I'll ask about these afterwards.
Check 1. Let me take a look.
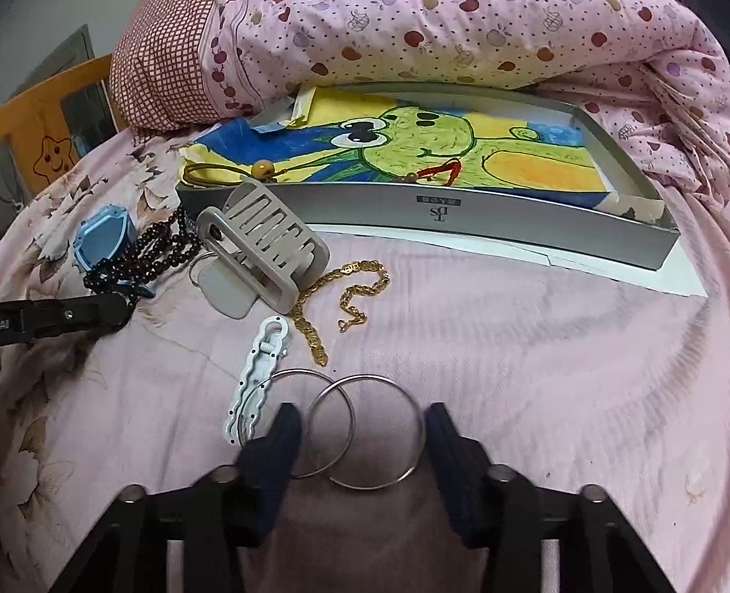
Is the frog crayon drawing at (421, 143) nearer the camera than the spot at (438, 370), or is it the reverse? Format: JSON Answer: {"value": "spot at (438, 370)"}
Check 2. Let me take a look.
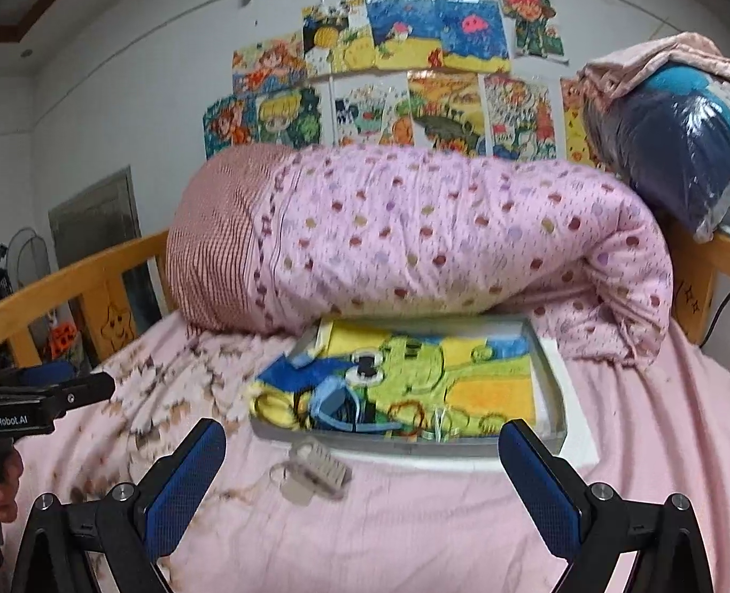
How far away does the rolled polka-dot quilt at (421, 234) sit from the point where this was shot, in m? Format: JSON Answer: {"value_m": 0.452}
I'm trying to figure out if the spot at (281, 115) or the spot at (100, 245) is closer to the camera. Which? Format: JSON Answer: {"value": "spot at (281, 115)"}
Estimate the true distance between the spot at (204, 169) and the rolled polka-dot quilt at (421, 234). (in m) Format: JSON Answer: {"value_m": 0.545}
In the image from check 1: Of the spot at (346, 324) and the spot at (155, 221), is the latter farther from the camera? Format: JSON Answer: {"value": true}
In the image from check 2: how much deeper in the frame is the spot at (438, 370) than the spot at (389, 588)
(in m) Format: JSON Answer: {"value_m": 0.260}
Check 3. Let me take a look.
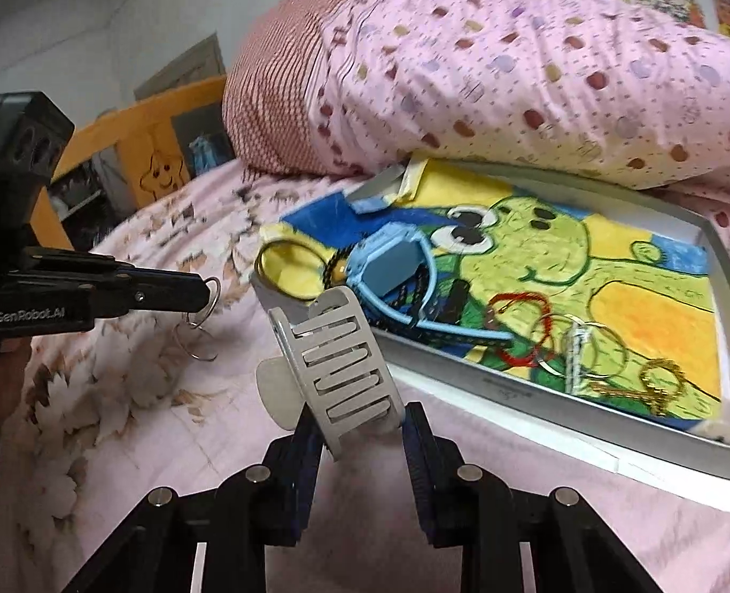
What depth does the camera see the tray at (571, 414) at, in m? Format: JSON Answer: {"value_m": 0.115}
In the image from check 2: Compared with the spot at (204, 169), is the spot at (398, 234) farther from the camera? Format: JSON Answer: {"value": false}
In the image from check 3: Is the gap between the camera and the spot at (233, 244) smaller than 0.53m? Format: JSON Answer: {"value": true}
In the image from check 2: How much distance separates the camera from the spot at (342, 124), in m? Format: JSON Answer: {"value_m": 1.061}
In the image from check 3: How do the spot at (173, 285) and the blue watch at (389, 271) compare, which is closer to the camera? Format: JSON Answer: {"value": "spot at (173, 285)"}
